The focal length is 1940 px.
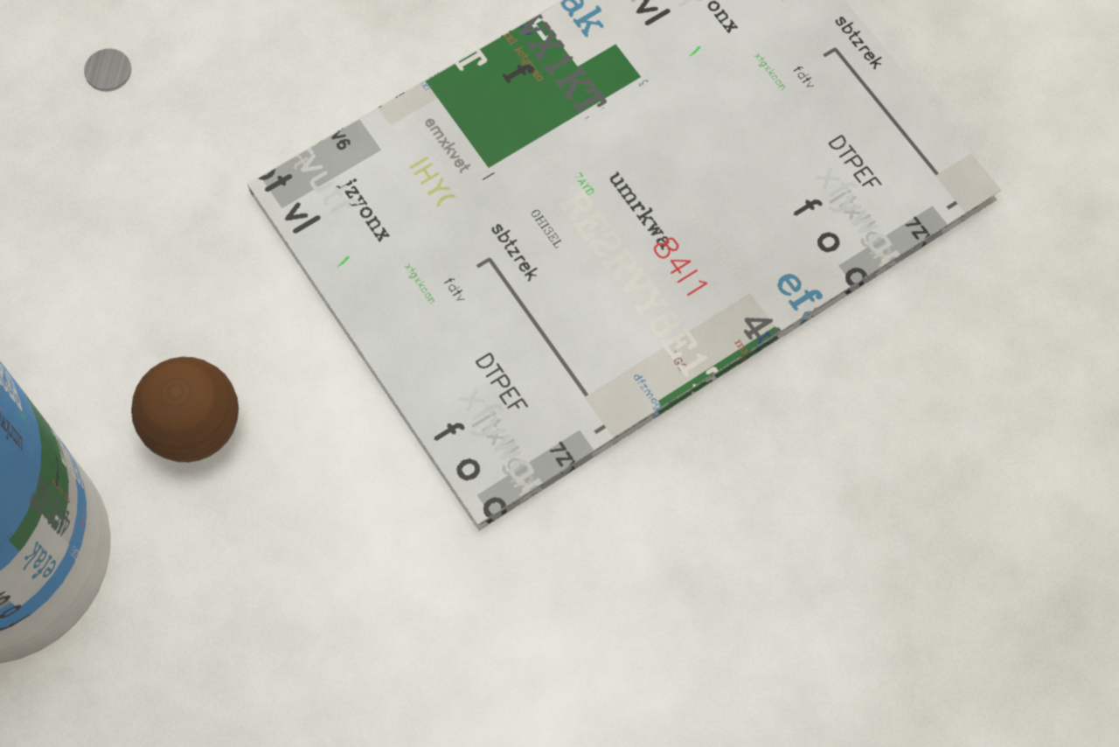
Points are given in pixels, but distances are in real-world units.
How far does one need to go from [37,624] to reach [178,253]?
16.3cm

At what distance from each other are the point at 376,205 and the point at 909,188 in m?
0.213

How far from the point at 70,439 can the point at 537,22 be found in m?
0.253

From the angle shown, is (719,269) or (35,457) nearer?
(35,457)

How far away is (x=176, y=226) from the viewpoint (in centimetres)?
77.9

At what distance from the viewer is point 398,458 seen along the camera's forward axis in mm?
745

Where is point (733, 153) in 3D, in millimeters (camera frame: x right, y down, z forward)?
(70, -88, 779)

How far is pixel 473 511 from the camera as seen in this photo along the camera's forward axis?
72.8cm

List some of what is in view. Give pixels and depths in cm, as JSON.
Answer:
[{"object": "ball", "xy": [184, 409], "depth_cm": 71.1}]

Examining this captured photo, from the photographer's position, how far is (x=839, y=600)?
0.726 meters

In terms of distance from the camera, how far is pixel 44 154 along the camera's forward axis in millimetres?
790

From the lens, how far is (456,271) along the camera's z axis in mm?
762

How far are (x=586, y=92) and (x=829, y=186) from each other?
106mm

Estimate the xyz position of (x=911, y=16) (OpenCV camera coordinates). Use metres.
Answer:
(0.147, -0.149, 0.812)

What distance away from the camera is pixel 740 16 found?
801 millimetres

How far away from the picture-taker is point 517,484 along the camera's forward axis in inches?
28.79

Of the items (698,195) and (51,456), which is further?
(698,195)

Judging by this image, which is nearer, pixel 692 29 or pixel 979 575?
pixel 979 575
